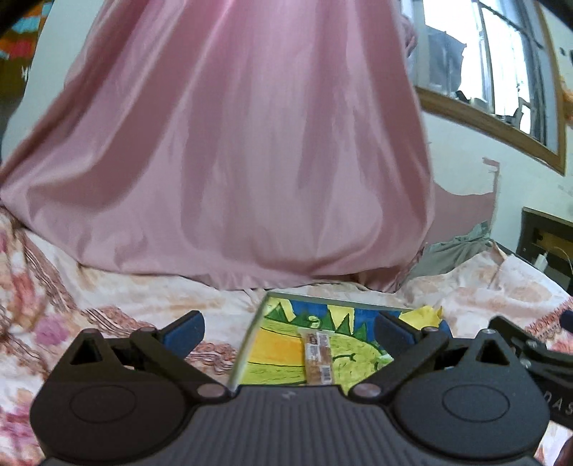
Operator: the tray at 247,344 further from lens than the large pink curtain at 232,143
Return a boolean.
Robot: False
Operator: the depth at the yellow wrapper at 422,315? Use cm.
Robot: 47.5 cm.
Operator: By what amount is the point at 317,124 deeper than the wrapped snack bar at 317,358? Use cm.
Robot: 21.3 cm.
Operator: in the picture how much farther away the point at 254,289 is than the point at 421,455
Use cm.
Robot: 57.2 cm.
